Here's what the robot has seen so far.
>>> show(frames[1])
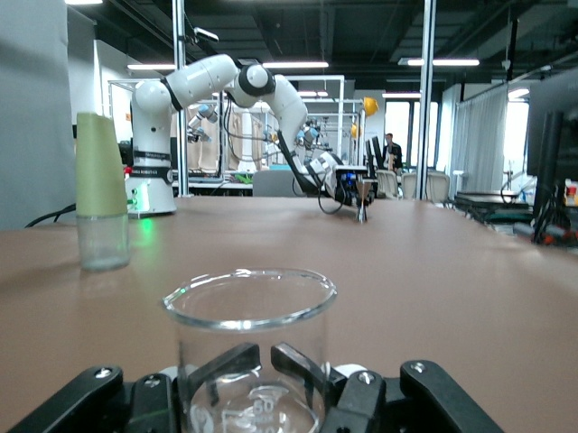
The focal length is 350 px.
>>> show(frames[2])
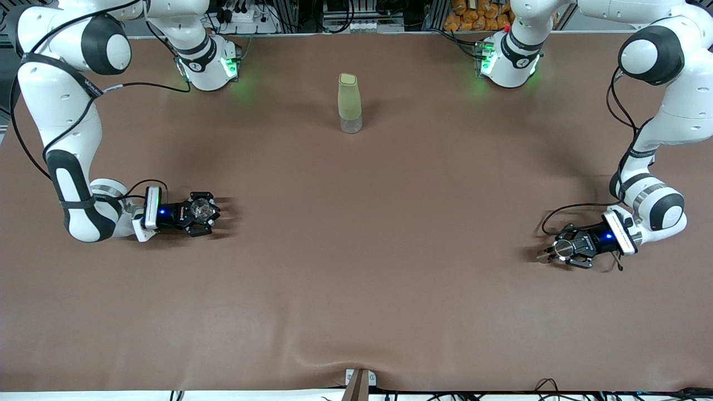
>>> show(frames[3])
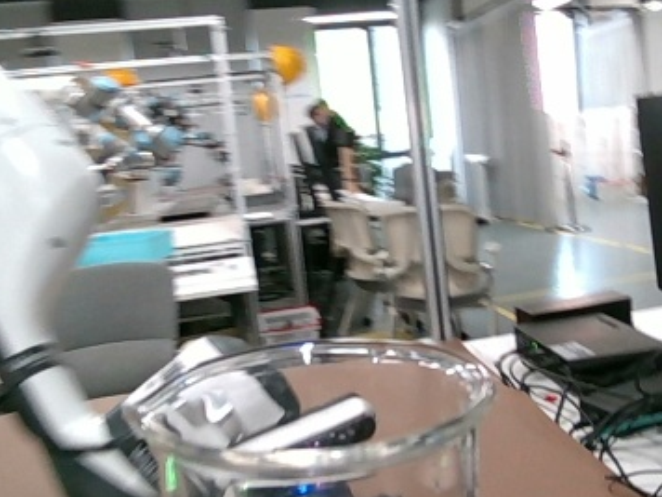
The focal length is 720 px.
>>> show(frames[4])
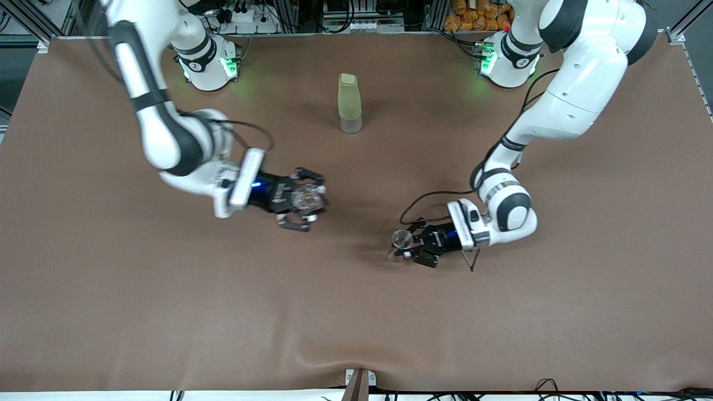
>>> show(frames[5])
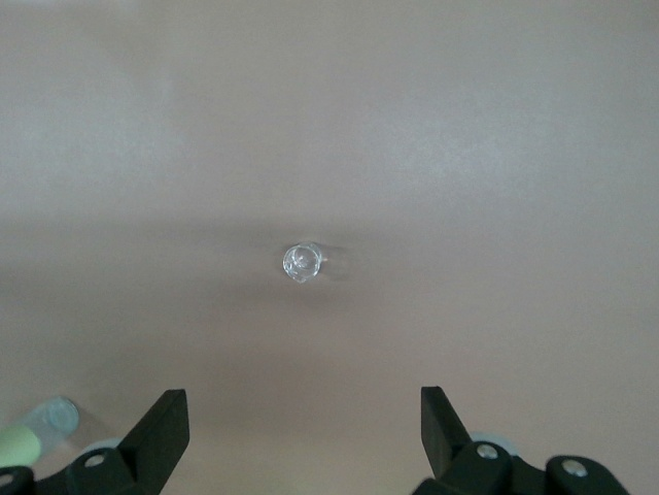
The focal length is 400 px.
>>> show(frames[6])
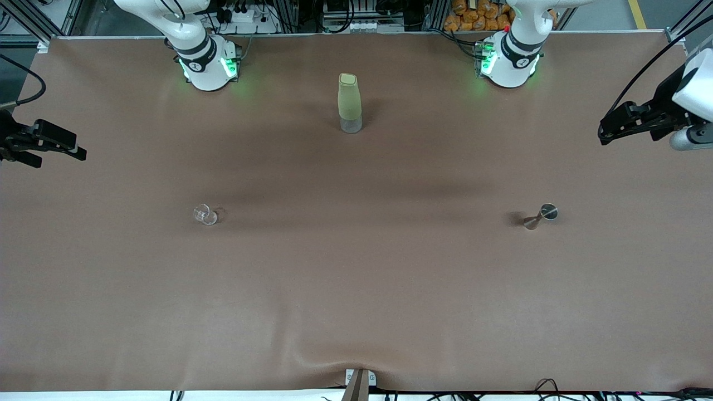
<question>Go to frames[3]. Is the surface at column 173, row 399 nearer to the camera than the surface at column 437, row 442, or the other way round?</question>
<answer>Of the two, the surface at column 437, row 442 and the surface at column 173, row 399, the one nearest the camera is the surface at column 437, row 442.</answer>
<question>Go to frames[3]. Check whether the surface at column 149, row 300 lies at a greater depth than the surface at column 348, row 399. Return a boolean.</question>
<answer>True</answer>
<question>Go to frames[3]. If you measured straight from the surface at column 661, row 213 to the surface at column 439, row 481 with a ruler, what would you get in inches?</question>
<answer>As the crow flies, the surface at column 661, row 213 to the surface at column 439, row 481 is 42.5 inches.</answer>
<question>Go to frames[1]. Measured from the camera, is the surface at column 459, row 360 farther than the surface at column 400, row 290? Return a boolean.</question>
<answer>False</answer>
